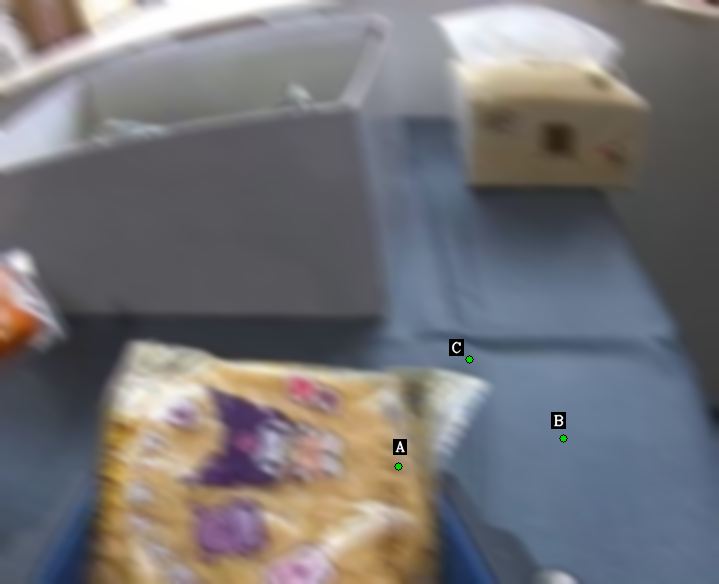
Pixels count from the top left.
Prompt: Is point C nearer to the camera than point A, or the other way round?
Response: That's point A.

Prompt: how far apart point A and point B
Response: About 13.4 cm apart.

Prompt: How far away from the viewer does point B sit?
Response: Its depth is about 21.1 cm.

